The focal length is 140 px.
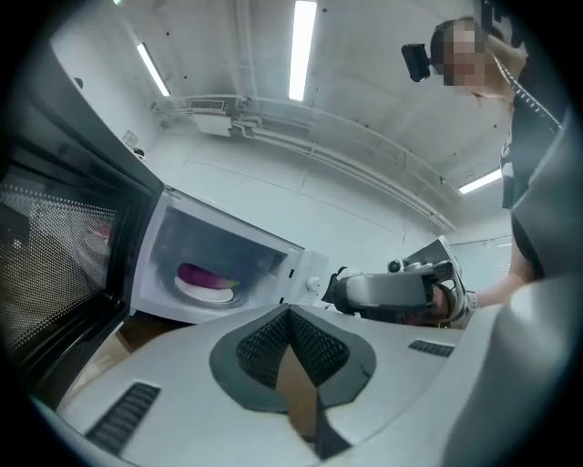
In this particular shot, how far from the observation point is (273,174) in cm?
245.8

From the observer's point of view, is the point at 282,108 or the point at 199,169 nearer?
the point at 282,108

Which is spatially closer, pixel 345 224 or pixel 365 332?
pixel 365 332

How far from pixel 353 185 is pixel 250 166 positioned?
2.087 m

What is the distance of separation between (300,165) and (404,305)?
281.5 centimetres

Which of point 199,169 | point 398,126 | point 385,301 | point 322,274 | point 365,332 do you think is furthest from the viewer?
point 199,169

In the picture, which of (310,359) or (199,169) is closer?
(310,359)

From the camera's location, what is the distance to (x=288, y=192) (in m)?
2.426

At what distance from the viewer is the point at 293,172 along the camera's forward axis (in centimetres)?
249.5

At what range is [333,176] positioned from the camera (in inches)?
100.33

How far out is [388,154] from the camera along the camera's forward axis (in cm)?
215.4

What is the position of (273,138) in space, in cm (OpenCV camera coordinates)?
(-32.1, -168.7, 214.0)

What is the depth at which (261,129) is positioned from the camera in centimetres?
209.1

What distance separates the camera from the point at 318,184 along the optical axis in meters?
2.497

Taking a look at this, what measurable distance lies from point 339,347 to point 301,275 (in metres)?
0.292

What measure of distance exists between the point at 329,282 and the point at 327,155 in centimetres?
209.5

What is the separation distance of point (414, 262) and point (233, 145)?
10.948 ft

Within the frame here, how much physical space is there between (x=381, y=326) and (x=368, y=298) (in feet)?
0.092

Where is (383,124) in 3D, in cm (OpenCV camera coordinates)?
(167.2, -198.3, 182.7)

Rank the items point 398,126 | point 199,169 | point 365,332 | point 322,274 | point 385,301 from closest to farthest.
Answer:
1. point 365,332
2. point 385,301
3. point 322,274
4. point 398,126
5. point 199,169

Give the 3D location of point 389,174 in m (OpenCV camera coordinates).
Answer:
(2.018, -1.218, 2.372)

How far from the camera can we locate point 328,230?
237.7cm

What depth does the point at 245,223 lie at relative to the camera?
0.878 feet
